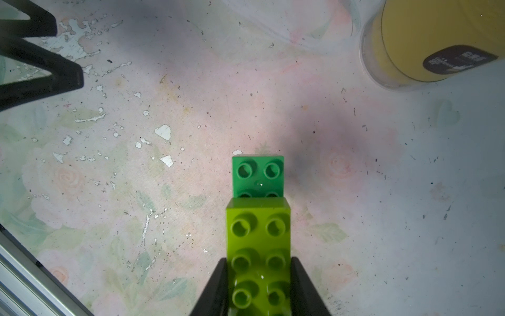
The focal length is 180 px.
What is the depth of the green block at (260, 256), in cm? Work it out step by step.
Real size ≈ 3.0 cm
Endpoints: (227, 256), (290, 256)
Size in the image = 290 − 227 = 63 px
Distance from the camera = focal length × real size ÷ size in the image = 180 × 3.0 ÷ 63 = 8.6 cm
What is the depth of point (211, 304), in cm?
6.5
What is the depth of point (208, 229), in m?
0.252
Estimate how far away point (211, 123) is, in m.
0.241
